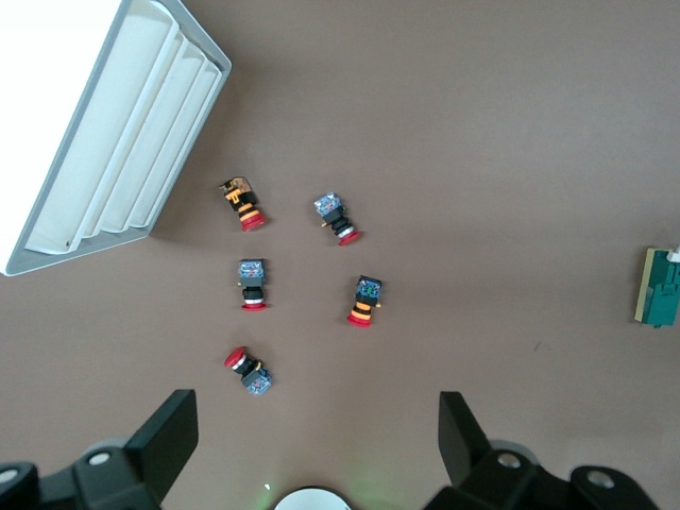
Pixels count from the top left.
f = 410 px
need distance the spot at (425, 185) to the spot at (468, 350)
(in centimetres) 28 cm
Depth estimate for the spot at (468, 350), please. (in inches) 27 in
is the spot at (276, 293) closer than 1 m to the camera yes
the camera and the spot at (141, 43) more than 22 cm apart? yes
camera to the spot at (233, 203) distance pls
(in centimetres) 59 cm
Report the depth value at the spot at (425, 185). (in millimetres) 629 mm
